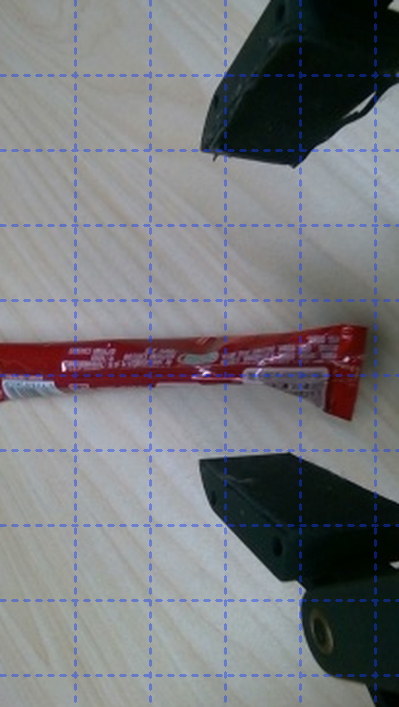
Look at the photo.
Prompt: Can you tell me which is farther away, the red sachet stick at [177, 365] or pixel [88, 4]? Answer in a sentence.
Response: Of the red sachet stick at [177, 365] and pixel [88, 4], the one sitting further away is pixel [88, 4].

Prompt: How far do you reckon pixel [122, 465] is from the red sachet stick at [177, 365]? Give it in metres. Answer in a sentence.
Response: The estimated distance from the red sachet stick at [177, 365] to pixel [122, 465] is 0.05 meters.

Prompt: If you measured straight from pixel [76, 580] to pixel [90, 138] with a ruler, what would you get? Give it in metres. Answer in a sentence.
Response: The distance separating pixel [76, 580] and pixel [90, 138] is roughly 0.18 meters.

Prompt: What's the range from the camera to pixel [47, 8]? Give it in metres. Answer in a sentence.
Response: In camera coordinates, pixel [47, 8] has a depth of 0.19 meters.

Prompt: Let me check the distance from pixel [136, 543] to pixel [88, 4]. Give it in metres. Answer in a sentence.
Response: The distance of pixel [136, 543] from pixel [88, 4] is about 0.22 meters.

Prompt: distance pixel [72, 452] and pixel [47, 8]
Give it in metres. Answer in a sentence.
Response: The 3D distance between pixel [72, 452] and pixel [47, 8] comes to 0.20 meters.

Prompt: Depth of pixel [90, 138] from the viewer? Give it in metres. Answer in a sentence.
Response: Pixel [90, 138] has a depth from the camera of 0.17 meters.

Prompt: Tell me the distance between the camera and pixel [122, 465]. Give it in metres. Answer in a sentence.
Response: Judging by eye, pixel [122, 465] is 0.16 meters from the camera.

